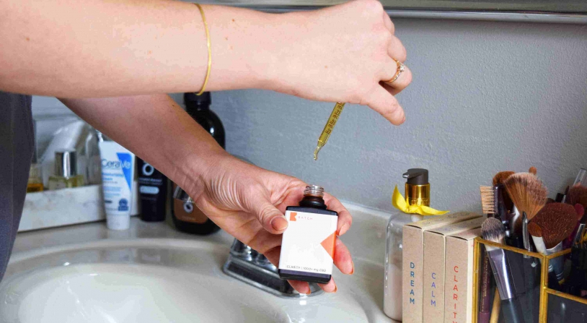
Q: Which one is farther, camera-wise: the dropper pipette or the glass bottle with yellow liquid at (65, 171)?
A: the glass bottle with yellow liquid
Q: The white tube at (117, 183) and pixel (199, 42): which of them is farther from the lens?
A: the white tube at (117, 183)
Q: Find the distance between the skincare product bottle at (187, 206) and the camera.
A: 1113mm
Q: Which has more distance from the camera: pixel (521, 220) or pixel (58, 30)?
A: pixel (521, 220)
